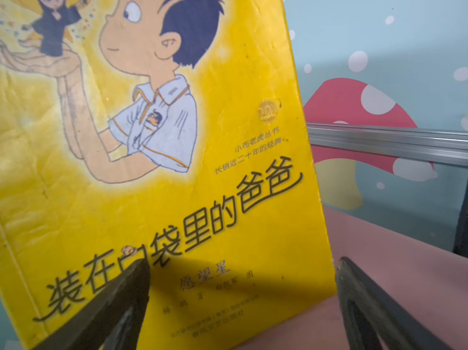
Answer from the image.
Compute the lateral displacement of the yellow cartoon book seen at (141, 135) from the center of the fingertips.
Answer:
1.6 inches left
From the fingertips, how far forward (along the gripper axis) is the yellow cartoon book seen at (141, 135)?
Answer:
0.8 inches
For alignment with the yellow cartoon book seen at (141, 135), how much vertical motion in the tool frame does the gripper need?
Answer:
2.1 inches up
